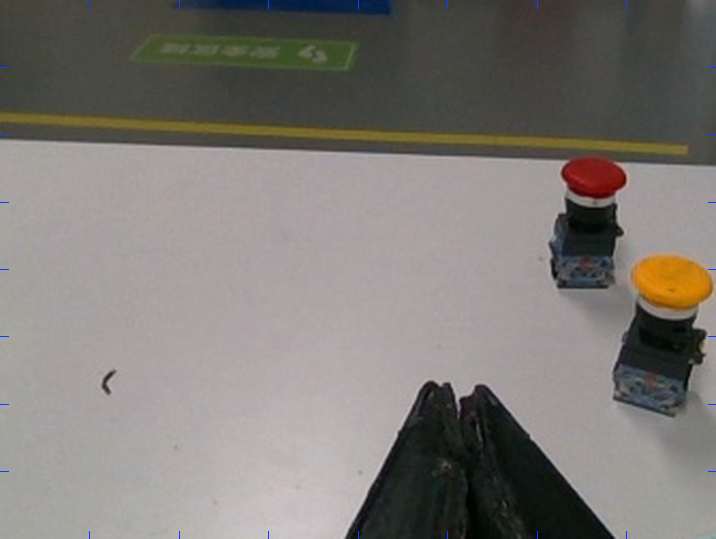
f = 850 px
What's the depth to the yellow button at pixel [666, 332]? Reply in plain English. The yellow button at pixel [666, 332] sits 40.5cm from the camera.
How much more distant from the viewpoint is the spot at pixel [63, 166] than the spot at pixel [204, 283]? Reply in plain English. Seen from the camera, the spot at pixel [63, 166] lies further off than the spot at pixel [204, 283] by about 12.6cm.
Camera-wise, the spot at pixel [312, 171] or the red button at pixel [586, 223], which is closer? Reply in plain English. Of the two, the spot at pixel [312, 171] and the red button at pixel [586, 223], the one nearest the camera is the red button at pixel [586, 223].
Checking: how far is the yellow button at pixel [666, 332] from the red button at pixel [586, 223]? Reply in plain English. Measured point to point, the yellow button at pixel [666, 332] and the red button at pixel [586, 223] are 10.7cm apart.
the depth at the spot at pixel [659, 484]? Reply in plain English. The distance from the camera to the spot at pixel [659, 484] is 39.5cm.
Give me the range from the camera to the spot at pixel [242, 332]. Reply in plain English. The spot at pixel [242, 332] is at a depth of 48.6cm.
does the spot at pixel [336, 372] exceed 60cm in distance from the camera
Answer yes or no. No.
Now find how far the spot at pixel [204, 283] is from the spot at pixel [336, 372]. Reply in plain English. Going straight from the spot at pixel [336, 372] to the spot at pixel [204, 283] covers 11.6cm.
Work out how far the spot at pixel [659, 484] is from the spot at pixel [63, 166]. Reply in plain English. The spot at pixel [659, 484] and the spot at pixel [63, 166] are 48.0cm apart.
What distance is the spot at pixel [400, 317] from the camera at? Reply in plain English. Relative to the camera, the spot at pixel [400, 317] sits at a depth of 49.8cm.
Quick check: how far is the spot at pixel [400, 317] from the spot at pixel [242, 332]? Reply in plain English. Going straight from the spot at pixel [400, 317] to the spot at pixel [242, 332] covers 9.1cm.
